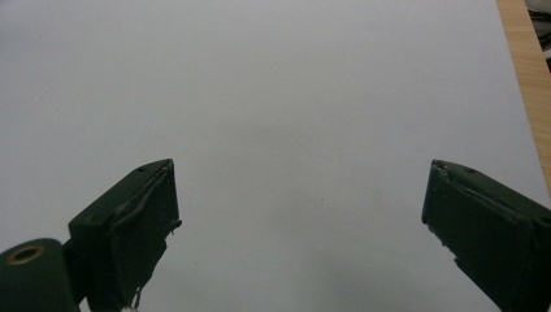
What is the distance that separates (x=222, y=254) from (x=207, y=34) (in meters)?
0.205

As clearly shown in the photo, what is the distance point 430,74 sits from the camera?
212mm

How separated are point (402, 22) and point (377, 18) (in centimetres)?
2.2

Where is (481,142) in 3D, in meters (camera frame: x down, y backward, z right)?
(-0.008, -0.175, 0.129)

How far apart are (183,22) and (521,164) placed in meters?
0.295

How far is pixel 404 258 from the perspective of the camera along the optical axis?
14.1 centimetres

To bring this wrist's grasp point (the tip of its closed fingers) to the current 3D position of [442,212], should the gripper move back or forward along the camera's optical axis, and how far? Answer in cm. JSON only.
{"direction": "back", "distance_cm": 3.0}

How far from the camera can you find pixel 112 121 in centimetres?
20.4

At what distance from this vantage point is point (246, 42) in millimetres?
251

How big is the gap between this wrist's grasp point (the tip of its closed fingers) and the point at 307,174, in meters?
0.059

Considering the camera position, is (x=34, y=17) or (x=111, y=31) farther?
(x=34, y=17)

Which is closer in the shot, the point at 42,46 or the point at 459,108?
the point at 459,108

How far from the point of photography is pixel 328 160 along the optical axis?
175 mm

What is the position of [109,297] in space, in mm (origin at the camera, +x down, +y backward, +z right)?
(32, -63, -37)

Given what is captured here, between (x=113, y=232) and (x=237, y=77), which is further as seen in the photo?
(x=237, y=77)

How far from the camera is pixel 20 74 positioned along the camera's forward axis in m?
0.243

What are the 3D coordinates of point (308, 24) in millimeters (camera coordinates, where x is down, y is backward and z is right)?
(-122, -262, 31)

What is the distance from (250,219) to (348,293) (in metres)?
0.062

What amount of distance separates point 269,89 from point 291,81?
0.061 feet

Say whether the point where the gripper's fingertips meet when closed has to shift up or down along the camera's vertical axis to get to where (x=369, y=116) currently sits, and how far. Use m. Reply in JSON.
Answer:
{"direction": "up", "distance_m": 0.033}

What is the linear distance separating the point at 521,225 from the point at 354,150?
0.120 meters

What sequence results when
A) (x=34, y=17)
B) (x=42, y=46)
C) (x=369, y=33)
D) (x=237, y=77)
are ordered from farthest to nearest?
(x=34, y=17) → (x=42, y=46) → (x=369, y=33) → (x=237, y=77)

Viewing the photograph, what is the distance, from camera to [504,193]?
7.0 centimetres

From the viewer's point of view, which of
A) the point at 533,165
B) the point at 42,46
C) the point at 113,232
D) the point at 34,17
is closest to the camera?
the point at 113,232

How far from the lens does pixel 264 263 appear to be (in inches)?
5.64

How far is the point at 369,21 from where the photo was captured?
25.8 cm

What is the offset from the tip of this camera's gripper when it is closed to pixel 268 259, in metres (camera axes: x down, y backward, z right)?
(0.046, -0.032, -0.012)
